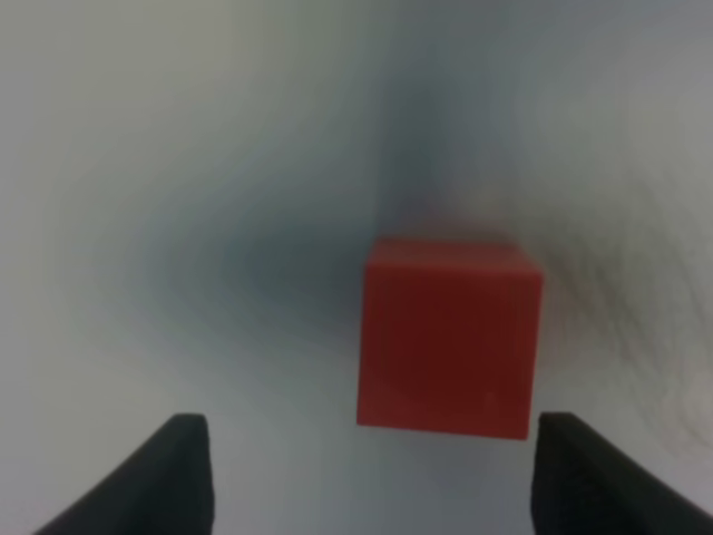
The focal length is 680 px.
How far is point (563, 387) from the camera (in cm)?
20.4
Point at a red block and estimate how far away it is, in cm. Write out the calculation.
Pixel: (451, 309)
Opposite edges: (362, 328), (535, 344)
Span in pixels = √((535 - 362)² + (344 - 328)²) = 174 px
Actual span ≈ 4.1 cm
Distance = focal length · actual span / span in pixels = 680 · 4.1 / 174 = 16.0 cm
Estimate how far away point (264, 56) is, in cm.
19.6
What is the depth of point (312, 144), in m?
0.199
